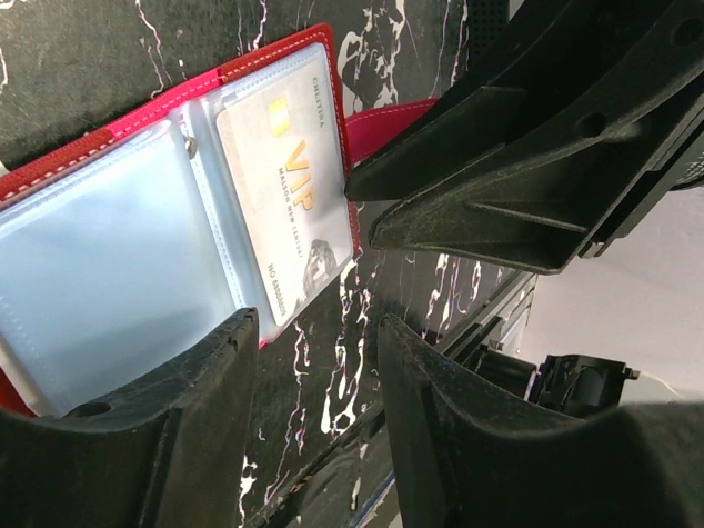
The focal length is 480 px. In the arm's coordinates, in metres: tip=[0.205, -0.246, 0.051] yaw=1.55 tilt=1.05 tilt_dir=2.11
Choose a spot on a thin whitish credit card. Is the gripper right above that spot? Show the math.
Thin whitish credit card: pixel (278, 130)
Going straight down, the gripper lands at: (240, 297)
Offset right in the image ≈ 0.022 m
Offset up in the image ≈ 0.054 m
Image right, in the arm's axes = (cos(yaw), sin(yaw)) = (cos(1.55), sin(1.55)) = (0.021, 1.000)
Image up, in the arm's axes = (-sin(yaw), cos(yaw)) = (-1.000, 0.021)
Move = offset right × image right + offset up × image up = 0.022 × (0.021, 1.000) + 0.054 × (-1.000, 0.021) = (-0.054, 0.023) m
Target = tip + move = (0.205, -0.246) + (-0.054, 0.023) = (0.151, -0.223) m
Length of the move = √((-0.054)² + 0.023²) = 0.059 m
Lined up (within 0.02 m)? 0.059 ≥ 0.02, so no
